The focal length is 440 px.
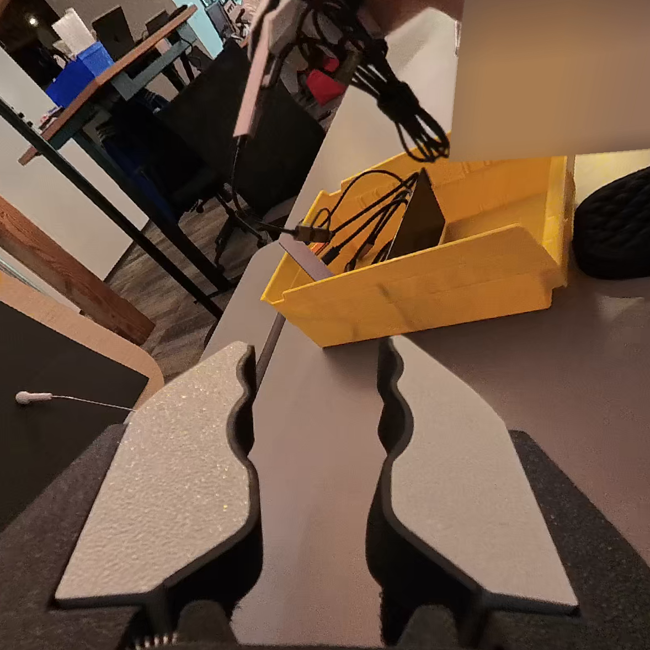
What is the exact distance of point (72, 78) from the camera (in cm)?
214.3

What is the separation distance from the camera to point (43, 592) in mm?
57

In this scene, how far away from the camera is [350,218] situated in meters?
0.623

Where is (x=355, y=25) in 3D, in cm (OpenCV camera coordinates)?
(2.4, -24.3, 39.9)

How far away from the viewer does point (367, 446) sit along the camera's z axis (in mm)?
403

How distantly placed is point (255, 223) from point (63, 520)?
3.233 metres

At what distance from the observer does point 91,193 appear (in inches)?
74.73

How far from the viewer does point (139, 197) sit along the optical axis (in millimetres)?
2539

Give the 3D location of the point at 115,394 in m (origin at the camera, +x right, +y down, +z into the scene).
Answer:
(-0.193, 0.066, 0.402)

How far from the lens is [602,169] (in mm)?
495

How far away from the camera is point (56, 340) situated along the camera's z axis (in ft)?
1.309

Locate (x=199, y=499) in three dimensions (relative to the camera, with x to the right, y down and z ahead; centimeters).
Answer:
(-2.1, 3.0, 7.3)

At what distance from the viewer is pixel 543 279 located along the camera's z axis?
37.6 cm

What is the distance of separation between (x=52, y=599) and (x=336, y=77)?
0.447 metres
